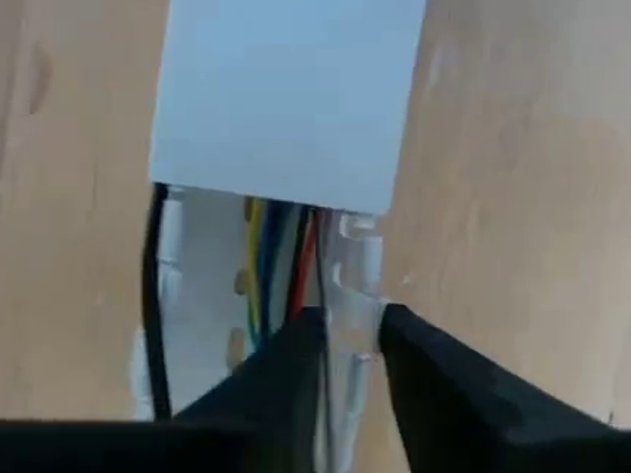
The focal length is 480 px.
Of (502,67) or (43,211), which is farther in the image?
(502,67)

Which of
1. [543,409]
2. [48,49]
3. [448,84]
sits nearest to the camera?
[543,409]

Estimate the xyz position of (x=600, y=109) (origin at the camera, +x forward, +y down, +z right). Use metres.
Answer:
(0.189, -0.049, 0.109)

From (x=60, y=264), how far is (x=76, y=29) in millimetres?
68

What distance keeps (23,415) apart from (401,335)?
0.404 ft

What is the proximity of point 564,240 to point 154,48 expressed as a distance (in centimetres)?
16.4

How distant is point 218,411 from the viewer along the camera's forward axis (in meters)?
0.06

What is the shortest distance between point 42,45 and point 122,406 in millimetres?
111

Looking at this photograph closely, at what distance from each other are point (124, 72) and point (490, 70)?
0.12 metres

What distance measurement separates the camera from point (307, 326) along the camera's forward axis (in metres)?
0.09

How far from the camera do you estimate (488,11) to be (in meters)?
0.17

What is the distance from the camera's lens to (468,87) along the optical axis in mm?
172

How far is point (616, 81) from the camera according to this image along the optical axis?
0.622 ft

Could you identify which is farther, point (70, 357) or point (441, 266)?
point (441, 266)

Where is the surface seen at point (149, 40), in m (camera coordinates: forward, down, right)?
(0.141, -0.058, -0.049)

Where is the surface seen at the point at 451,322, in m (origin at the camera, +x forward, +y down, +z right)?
(0.180, 0.032, 0.050)

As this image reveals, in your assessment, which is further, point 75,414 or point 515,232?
point 515,232

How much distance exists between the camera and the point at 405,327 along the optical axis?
9.1 centimetres

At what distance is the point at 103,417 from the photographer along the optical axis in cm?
14.8

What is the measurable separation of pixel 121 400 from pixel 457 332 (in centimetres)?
12.0

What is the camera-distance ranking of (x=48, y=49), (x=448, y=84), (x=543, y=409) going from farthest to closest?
(x=448, y=84), (x=48, y=49), (x=543, y=409)

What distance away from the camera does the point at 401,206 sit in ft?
0.56

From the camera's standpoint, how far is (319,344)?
0.09m
